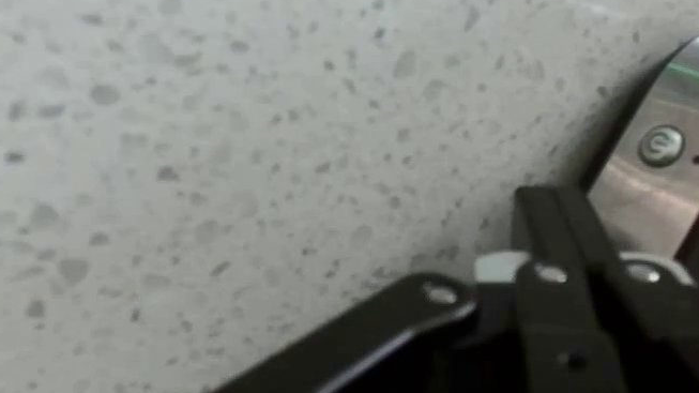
Question: I need to know: is the round silver power button at (660, 146) over 300 mm from the camera?
Answer: No.

Question: Compute the depth of point (214, 374) in camera coordinates. [millimetres] A rough figure will do.
Answer: Approximately 143 mm.

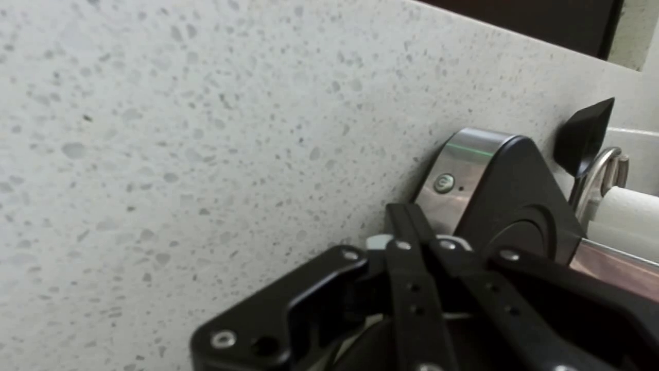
Question: I need to know: is the dark links at (308, 281) over 45 mm from the camera?
Answer: Yes.

Question: Compute the depth of point (263, 162) in camera coordinates. [millimetres] A rough figure will do.
Answer: Approximately 134 mm.

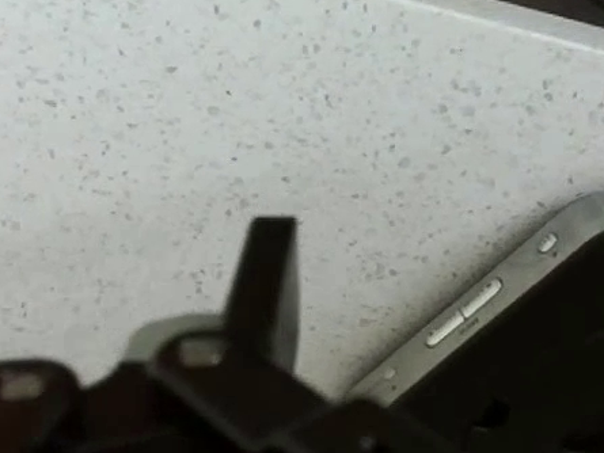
Question: I need to know: is the small button at (547, 242) over 200 mm from the camera?
Answer: Yes.

Question: Compute the depth of point (373, 179) in camera coordinates. [millimetres] A rough figure will do.
Answer: Approximately 395 mm.

